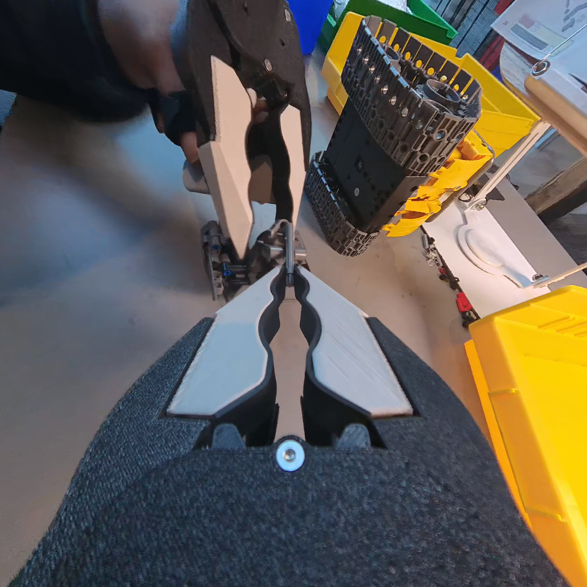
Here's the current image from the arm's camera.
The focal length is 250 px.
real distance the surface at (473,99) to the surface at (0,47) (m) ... 0.379
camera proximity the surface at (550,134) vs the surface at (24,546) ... surface at (24,546)
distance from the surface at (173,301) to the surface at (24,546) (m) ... 0.144
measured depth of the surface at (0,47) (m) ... 0.205
